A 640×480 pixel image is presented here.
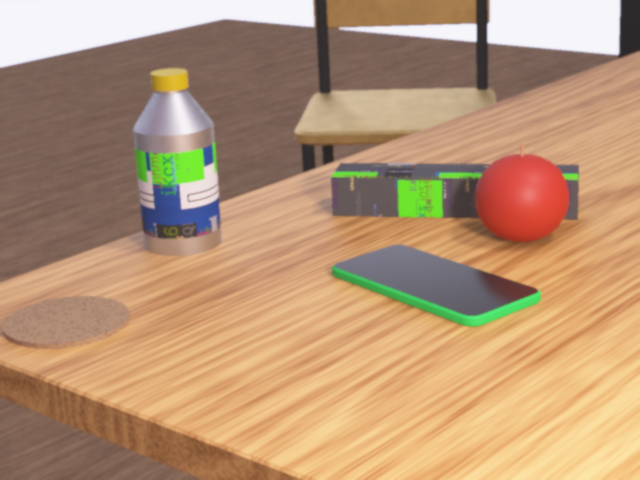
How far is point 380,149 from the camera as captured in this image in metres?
1.377

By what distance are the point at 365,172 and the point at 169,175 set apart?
19.2 centimetres

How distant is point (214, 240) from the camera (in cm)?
109.2

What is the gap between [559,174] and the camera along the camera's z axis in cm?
105.0

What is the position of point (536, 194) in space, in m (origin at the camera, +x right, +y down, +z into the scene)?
(0.173, -0.036, 1.032)

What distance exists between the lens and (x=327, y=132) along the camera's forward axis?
277.7 centimetres

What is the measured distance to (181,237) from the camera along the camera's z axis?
107.4cm

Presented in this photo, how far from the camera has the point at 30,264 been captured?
11.319 feet

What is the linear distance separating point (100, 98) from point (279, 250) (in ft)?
14.649

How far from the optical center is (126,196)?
4.017 metres

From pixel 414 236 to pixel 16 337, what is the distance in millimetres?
354

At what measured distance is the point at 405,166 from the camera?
116.9 centimetres

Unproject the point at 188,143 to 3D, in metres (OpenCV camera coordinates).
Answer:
(-0.107, -0.078, 1.051)

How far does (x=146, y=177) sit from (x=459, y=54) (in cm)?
502.5

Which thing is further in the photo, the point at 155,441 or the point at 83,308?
the point at 83,308

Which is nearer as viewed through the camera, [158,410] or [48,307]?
[158,410]

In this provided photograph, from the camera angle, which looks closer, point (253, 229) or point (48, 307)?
point (48, 307)
